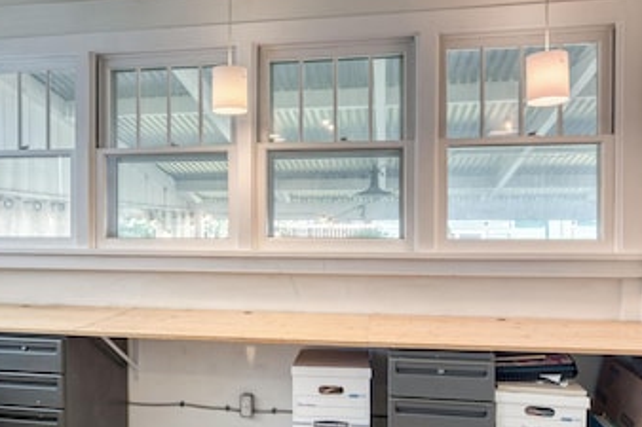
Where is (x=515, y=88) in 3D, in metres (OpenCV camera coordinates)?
(1.00, -0.65, 2.86)

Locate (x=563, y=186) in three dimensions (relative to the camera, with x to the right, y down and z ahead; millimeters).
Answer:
(1225, -132, 2818)

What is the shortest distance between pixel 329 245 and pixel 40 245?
1.70 meters

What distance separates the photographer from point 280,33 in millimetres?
2861

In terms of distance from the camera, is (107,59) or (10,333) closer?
(10,333)

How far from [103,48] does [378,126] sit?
5.37ft

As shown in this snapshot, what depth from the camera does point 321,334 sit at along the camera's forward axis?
2.30 metres

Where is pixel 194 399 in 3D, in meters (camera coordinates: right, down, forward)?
(-0.73, 1.06, 2.92)

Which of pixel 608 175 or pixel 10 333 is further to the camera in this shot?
pixel 608 175

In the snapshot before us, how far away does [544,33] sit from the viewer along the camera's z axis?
281 cm

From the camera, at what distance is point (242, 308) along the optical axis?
2.88 m

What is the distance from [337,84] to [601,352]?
179 centimetres

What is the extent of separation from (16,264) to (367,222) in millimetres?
2055

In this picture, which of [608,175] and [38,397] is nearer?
[38,397]

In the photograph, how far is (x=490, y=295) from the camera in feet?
9.13

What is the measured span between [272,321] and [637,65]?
215 centimetres

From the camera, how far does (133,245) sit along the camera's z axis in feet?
9.64

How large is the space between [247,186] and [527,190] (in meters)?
1.46

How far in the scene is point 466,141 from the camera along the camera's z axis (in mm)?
2806

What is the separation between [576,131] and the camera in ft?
9.24

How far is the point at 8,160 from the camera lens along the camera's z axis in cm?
309
